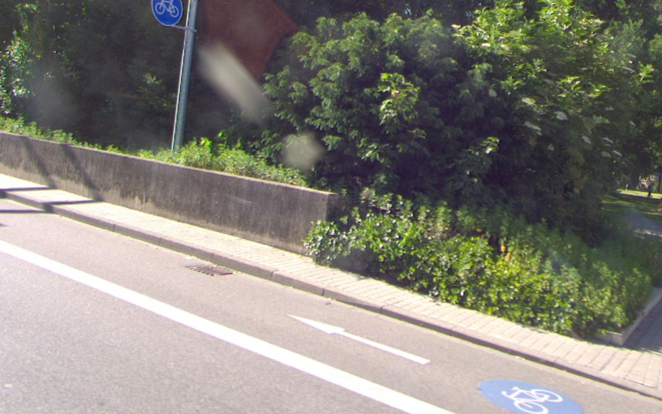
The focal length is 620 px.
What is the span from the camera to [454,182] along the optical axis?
878 centimetres

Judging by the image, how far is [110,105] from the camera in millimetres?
13386

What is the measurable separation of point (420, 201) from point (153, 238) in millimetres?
3649

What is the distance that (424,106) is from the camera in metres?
8.13

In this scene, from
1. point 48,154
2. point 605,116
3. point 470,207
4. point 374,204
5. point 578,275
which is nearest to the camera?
point 578,275

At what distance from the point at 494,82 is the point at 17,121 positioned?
10.1m

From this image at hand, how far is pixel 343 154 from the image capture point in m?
9.95

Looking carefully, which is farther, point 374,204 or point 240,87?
point 240,87

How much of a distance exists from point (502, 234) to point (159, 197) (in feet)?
18.0

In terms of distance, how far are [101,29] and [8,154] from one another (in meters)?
3.23

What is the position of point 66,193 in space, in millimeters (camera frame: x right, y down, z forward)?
(-4673, -245, 11295)

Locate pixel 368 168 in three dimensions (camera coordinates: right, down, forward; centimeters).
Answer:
(56, -55, 904)

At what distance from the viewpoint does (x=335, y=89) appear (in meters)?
8.58

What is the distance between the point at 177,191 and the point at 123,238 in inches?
54.2

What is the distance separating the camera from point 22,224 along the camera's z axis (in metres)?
8.62

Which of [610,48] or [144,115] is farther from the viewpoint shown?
[144,115]

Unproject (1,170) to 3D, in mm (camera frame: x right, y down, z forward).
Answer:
(-6563, -734, 12784)

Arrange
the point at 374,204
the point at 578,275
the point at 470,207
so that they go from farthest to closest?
the point at 374,204, the point at 470,207, the point at 578,275

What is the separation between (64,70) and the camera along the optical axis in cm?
1514

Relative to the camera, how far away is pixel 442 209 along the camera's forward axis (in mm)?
7420

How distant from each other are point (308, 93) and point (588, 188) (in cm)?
467

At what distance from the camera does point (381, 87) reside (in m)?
7.78
